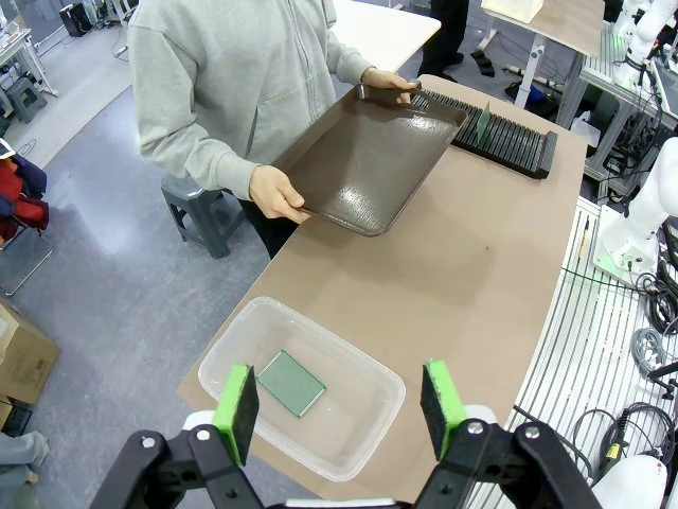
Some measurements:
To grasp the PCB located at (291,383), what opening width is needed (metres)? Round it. approx. 0.08 m
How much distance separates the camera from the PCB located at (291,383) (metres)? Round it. approx. 0.70 m
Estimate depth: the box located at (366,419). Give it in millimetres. approx. 666 mm
